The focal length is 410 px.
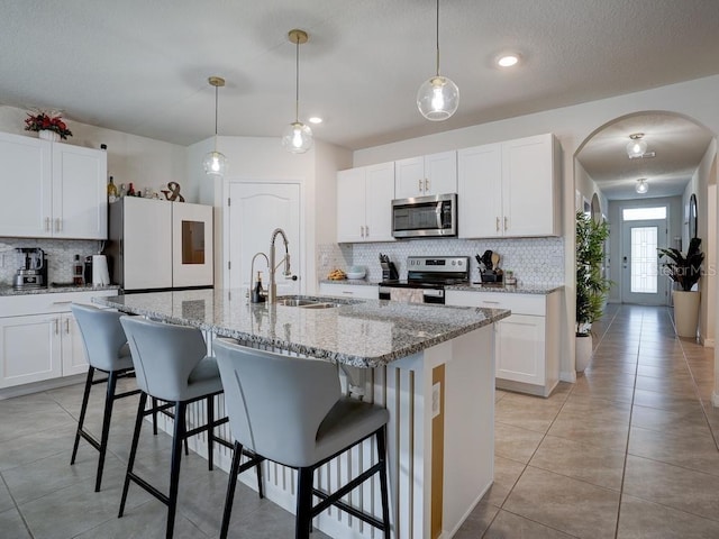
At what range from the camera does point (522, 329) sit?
11.3ft

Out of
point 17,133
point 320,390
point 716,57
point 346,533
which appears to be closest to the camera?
point 320,390

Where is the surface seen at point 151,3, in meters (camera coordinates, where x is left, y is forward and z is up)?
(1.15, 2.29, 1.47)

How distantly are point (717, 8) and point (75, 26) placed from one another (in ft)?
12.2

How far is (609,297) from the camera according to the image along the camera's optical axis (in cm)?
1003

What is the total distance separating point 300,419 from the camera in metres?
1.19

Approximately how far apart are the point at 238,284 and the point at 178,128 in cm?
180

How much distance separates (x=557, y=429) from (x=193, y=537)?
2.31m

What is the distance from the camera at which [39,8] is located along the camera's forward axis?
2.34m

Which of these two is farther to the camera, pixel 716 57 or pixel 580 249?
pixel 580 249

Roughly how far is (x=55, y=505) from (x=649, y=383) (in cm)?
446

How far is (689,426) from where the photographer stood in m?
2.83

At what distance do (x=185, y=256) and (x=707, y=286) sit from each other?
620cm

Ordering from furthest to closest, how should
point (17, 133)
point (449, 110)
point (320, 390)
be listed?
point (17, 133) > point (449, 110) > point (320, 390)

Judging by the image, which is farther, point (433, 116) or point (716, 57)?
point (716, 57)

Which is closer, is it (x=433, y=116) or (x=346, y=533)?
(x=346, y=533)

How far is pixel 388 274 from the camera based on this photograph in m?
4.86

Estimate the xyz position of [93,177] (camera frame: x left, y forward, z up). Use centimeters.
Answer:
(260, 405, 89)

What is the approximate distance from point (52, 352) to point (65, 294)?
1.66ft

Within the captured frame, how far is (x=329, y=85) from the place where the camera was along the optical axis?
336cm

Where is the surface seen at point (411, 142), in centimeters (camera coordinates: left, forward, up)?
(-61, 484, 149)

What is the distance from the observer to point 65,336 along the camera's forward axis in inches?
146

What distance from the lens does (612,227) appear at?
397 inches
